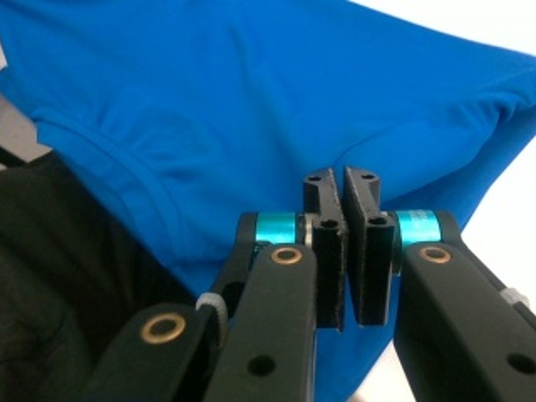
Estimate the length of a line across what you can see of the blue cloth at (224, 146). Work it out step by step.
Actual span ≈ 26.1 cm
Edge pixels: (51, 146), (523, 146)
Span in the image = 523 - 51 = 472 px
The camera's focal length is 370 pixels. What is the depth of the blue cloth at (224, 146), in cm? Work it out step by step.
Depth = focal length * actual span / span in the image = 370 * 26.1 / 472 = 20.5 cm
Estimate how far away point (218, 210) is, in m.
0.182
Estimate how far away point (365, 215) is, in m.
0.084
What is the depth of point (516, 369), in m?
0.051
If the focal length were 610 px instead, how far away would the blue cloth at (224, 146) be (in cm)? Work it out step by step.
Depth = focal length * actual span / span in the image = 610 * 26.1 / 472 = 33.7 cm
